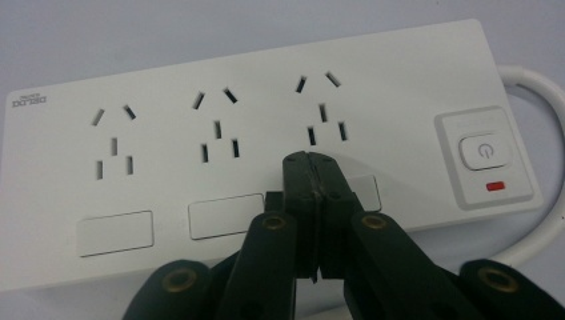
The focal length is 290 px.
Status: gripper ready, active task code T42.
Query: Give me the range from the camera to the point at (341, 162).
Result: roughly 11.4cm
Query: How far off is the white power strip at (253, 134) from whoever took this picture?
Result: roughly 11.8cm
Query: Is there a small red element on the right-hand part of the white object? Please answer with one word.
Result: Yes
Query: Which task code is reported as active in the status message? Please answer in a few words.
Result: T42
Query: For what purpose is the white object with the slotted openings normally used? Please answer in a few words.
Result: Supplying electricity to several devices
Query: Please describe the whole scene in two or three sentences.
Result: A white power strip with three outlets, a power button and a small red element lies on a pale surface. A white cord curves away from its right side. The dark jaws of a gripper extend into view from the bottom of the image, in front of the strip.
